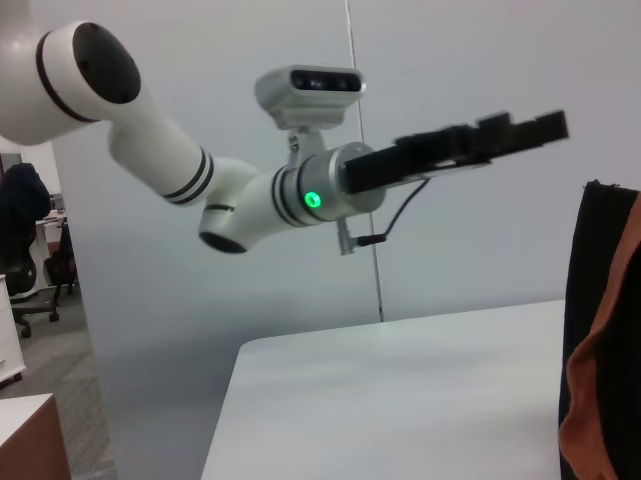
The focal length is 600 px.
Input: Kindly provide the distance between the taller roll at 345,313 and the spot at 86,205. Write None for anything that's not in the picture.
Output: None
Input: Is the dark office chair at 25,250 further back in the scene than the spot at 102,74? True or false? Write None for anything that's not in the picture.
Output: true
